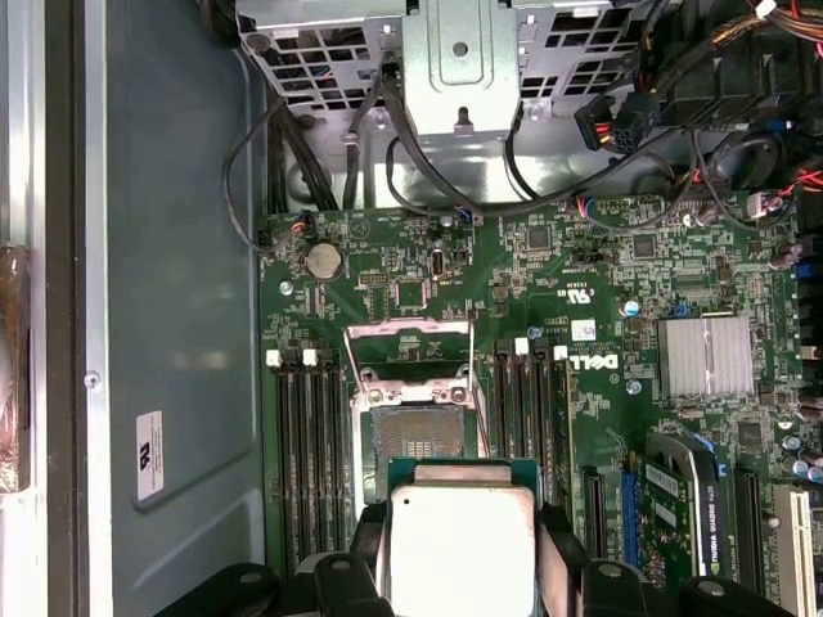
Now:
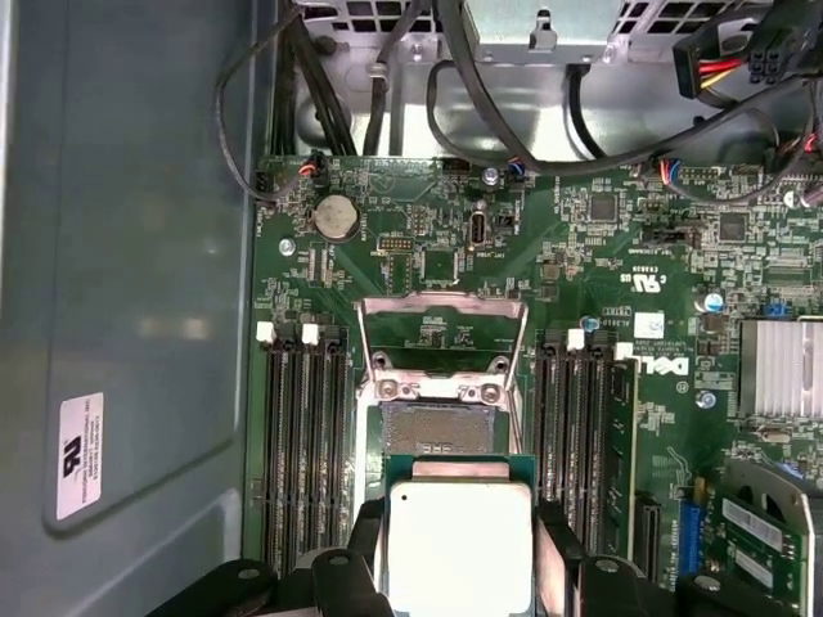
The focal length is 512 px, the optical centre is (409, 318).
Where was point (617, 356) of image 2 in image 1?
[556, 357]
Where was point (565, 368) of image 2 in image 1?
[517, 370]
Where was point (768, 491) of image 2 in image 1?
[672, 454]
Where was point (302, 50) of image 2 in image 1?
[288, 129]
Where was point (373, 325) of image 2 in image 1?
[359, 347]
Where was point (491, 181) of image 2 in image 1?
[447, 223]
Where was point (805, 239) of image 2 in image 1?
[702, 252]
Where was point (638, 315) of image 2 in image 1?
[574, 322]
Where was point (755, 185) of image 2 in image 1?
[659, 211]
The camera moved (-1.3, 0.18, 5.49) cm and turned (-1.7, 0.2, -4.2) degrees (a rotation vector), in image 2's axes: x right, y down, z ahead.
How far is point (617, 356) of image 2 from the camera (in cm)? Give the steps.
In image 1: (556, 357)
Lens distortion: small
Without the rotation = (556, 357) rotated by (1.7, -0.2, 4.2) degrees = (551, 352)
Disparity in x = 551 - 617 = -66 px
Pixels from centre = 551 - 409 = 142 px
Depth = (focal length * move right - pixels from centre * move ahead) / disparity = (512 * (-1.3) - 142 * 5.49) / (-66) = (-665.6 - 779.58) / (-66) = -1445.18 / (-66) = 21.9 cm
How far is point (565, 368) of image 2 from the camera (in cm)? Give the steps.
In image 1: (517, 370)
Lens distortion: small
Without the rotation = (517, 370) rotated by (1.7, -0.2, 4.2) degrees = (511, 362)
Disparity in x = 511 - 565 = -54 px
Pixels from centre = 511 - 409 = 102 px
Depth = (focal length * move right - pixels from centre * move ahead) / disparity = (512 * (-1.3) - 102 * 5.49) / (-54) = (-665.6 - 559.98) / (-54) = -1225.58 / (-54) = 22.7 cm
